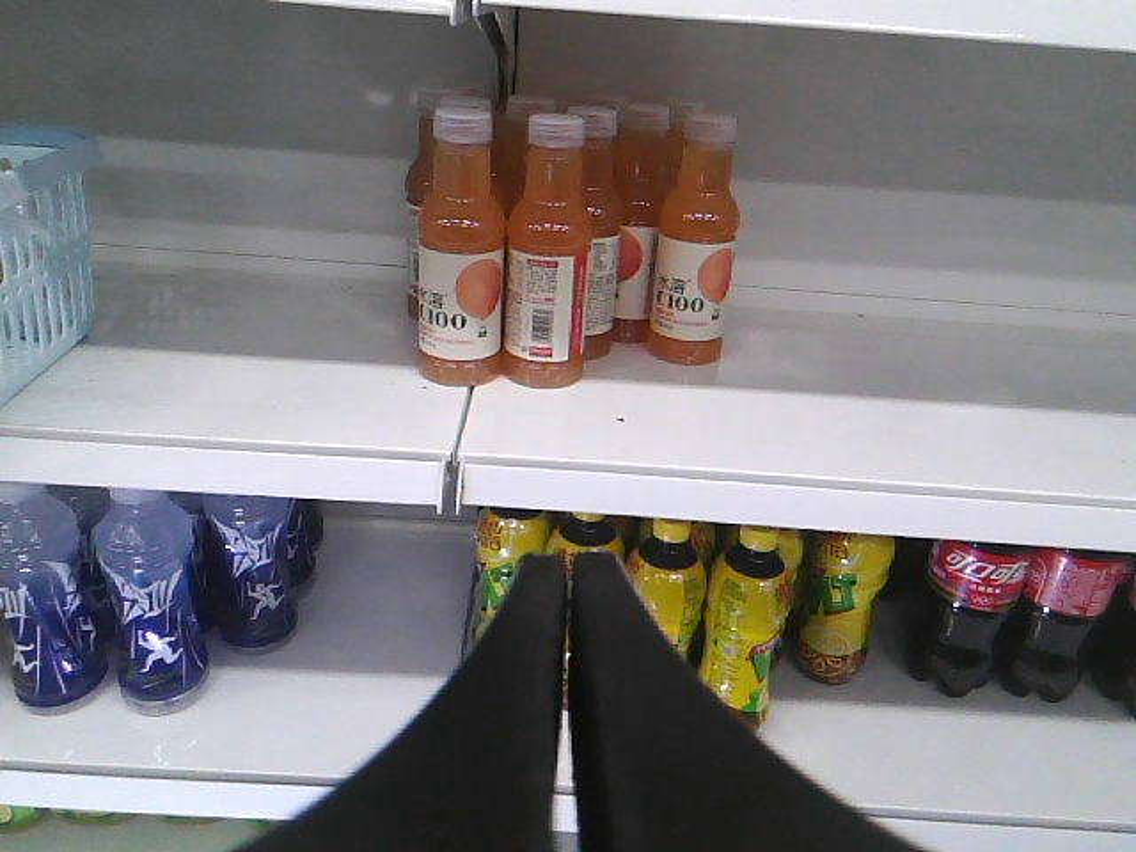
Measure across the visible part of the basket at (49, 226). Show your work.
Actual span ≈ 17.6 cm
Edges: (49, 128), (49, 364)
Span in pixels = 364 − 128 = 236 px
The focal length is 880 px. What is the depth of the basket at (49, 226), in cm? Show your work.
Depth = focal length × actual span / span in pixels = 880 × 17.6 / 236 = 65.6 cm
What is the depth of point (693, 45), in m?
0.790
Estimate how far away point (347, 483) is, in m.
0.575
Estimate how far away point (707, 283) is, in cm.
70.7
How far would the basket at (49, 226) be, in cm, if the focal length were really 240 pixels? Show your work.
Depth = focal length × actual span / span in pixels = 240 × 17.6 / 236 = 17.9 cm
